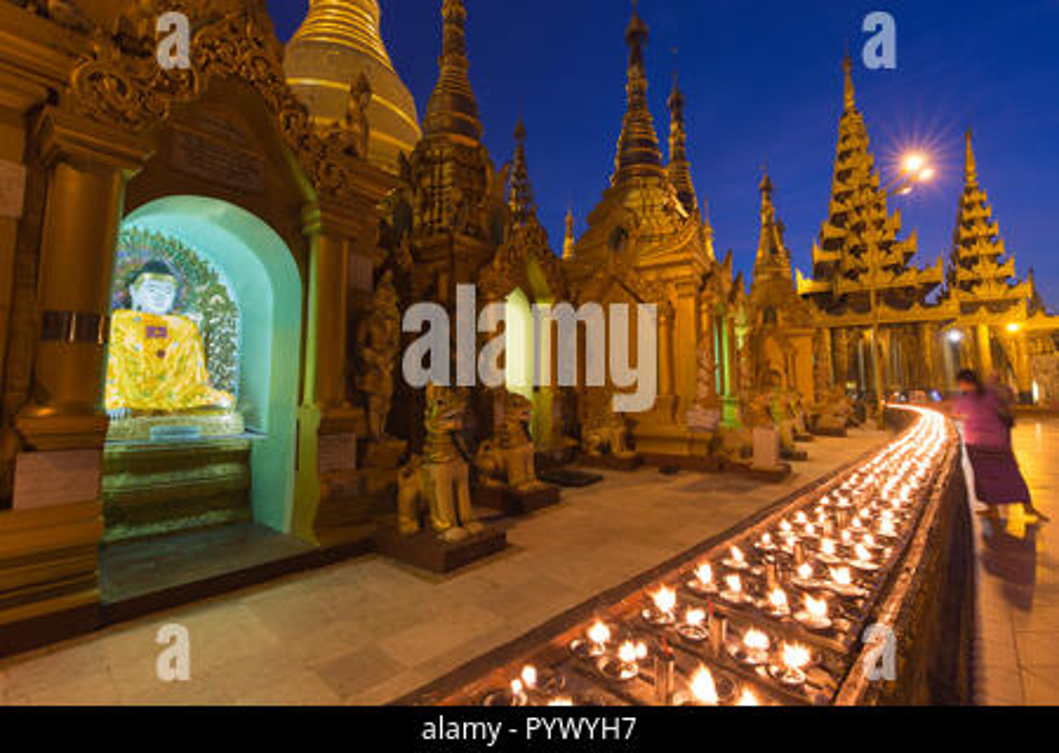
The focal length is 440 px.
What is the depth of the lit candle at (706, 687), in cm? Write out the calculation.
Edge pixels: (701, 664), (710, 704)
True size ≈ 18.0 cm
Size in the image = √((710 − 701)² + (704 − 664)²) = 41 px
Distance = focal length × true size / size in the image = 440 × 18.0 / 41 = 193.2 cm
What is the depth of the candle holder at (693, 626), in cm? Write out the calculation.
Edge pixels: (693, 608), (693, 643)
True size ≈ 19.3 cm
Size in the image = 643 − 608 = 35 px
Distance = focal length × true size / size in the image = 440 × 19.3 / 35 = 242.6 cm
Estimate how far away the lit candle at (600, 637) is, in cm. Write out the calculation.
Edge pixels: (599, 620), (599, 655)
True size ≈ 17.7 cm
Size in the image = 655 − 620 = 35 px
Distance = focal length × true size / size in the image = 440 × 17.7 / 35 = 222.5 cm
